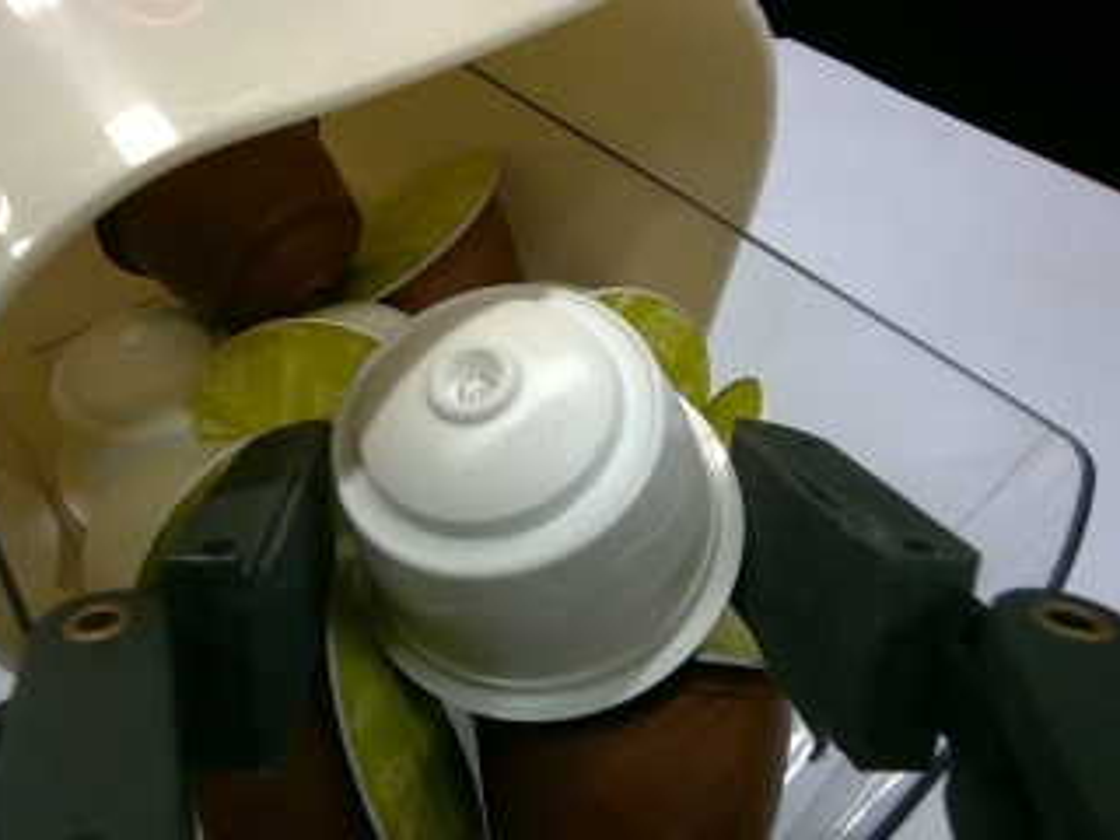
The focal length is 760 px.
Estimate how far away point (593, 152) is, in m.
0.148
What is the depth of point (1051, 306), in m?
0.354
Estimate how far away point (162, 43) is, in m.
0.071
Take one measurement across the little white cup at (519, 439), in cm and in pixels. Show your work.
True size ≈ 5.0 cm
Endpoints: (474, 292), (603, 710)
Apparent size = √((603 - 474)² + (710 - 292)²) = 437 px
